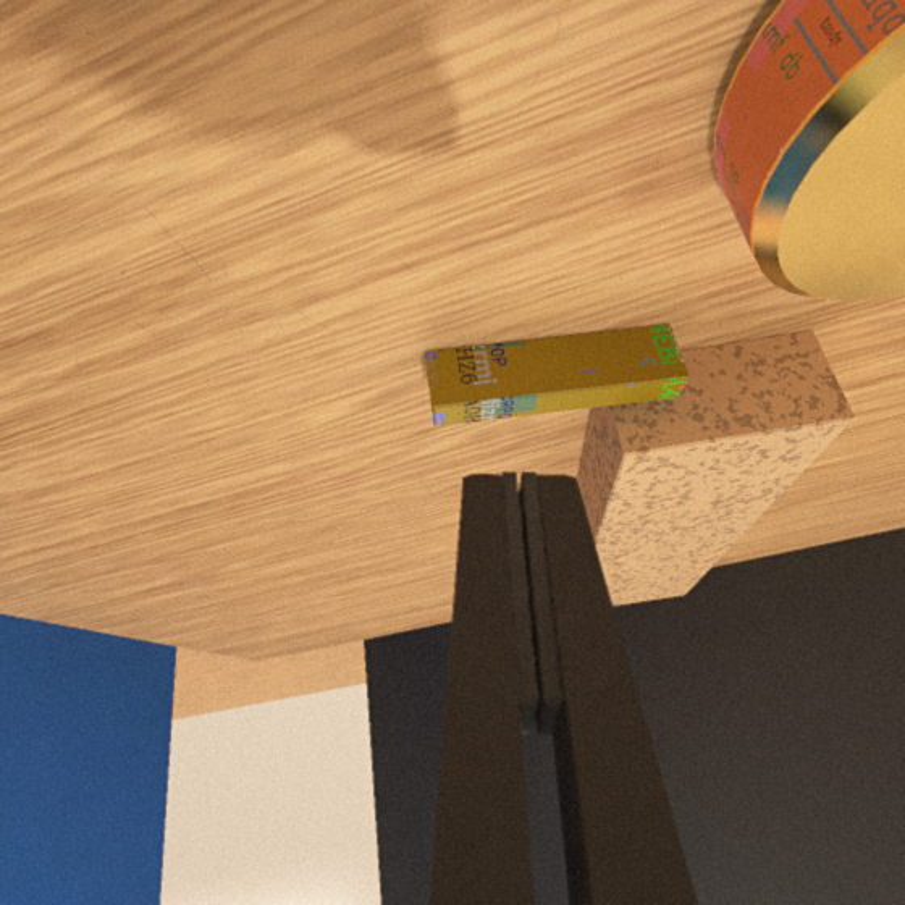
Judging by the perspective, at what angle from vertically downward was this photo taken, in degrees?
approx. 63°
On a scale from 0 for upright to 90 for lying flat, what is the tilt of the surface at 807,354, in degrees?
approx. 0°
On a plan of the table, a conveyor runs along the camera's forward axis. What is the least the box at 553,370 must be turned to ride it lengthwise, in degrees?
approx. 87°
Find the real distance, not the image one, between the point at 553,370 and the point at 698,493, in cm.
approx. 9.6 cm
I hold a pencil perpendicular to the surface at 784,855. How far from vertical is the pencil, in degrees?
approx. 90°
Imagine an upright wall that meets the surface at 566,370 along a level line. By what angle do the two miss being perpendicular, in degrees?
approx. 90°
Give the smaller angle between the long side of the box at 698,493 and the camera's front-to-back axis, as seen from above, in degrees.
approx. 2°
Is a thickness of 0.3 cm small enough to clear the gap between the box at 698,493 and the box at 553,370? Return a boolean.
true
